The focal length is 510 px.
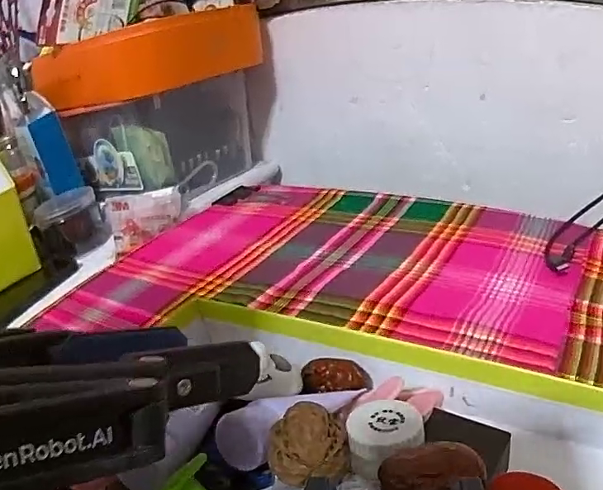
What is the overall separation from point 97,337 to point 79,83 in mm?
454

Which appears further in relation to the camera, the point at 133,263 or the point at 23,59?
the point at 23,59

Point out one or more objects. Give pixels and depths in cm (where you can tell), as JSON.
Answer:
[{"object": "brown date", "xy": [427, 464], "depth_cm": 14.5}, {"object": "orange-lidded clear bin", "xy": [147, 48]}, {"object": "walnut", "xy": [308, 445], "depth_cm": 15.1}, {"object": "white cap", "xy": [386, 423], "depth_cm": 16.4}]

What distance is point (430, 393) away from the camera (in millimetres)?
213

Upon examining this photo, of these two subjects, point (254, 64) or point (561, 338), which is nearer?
point (561, 338)

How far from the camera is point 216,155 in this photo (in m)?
0.621

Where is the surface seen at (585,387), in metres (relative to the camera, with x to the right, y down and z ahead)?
(0.115, 0.055, 0.178)

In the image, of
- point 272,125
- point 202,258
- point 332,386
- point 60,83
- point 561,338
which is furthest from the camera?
point 272,125

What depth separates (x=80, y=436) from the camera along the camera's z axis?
0.094 metres

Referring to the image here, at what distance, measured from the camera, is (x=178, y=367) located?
147 millimetres

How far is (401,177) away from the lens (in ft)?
1.987

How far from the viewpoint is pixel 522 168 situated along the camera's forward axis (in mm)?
514

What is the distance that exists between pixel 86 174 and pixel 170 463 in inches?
21.51

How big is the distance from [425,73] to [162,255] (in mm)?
337

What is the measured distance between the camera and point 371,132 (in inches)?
23.86

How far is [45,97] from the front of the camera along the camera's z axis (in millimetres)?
585

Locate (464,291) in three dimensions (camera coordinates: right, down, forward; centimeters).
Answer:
(10.6, 2.9, 32.0)

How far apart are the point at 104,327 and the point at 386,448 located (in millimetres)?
270
